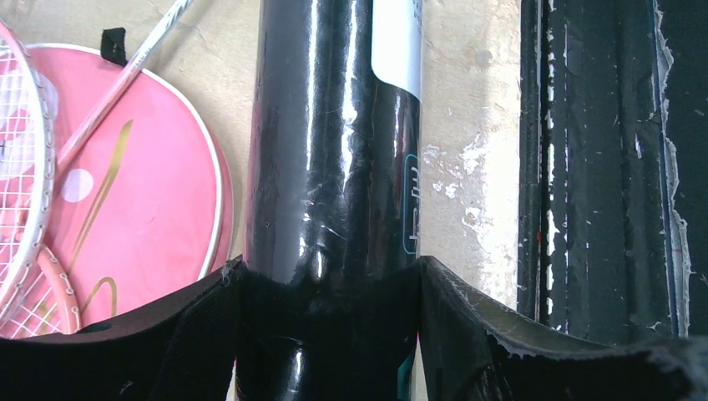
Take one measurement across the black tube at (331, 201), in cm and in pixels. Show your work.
Real size: about 5.6 cm
Edge pixels: (248, 196), (418, 207)
Apparent size = sqrt((418 - 248)^2 + (207 - 196)^2) = 170 px
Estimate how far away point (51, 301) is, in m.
0.191
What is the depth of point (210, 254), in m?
0.186
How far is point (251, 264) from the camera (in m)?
0.114
